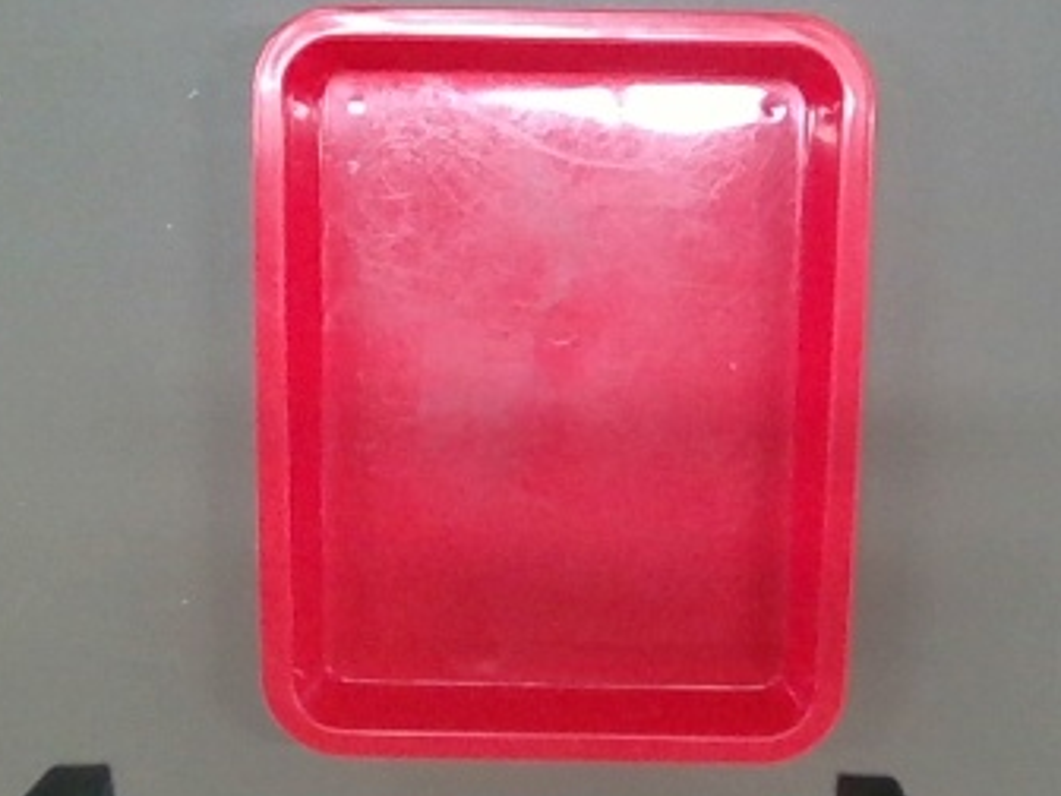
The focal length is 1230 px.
Give the depth of the red tray at (563, 241) relative to the camera.
[A] 555 mm
[B] 1201 mm
A
How broad is the red tray at (563, 241)?
[A] 1165 mm
[B] 265 mm
[C] 434 mm
[D] 711 mm
B
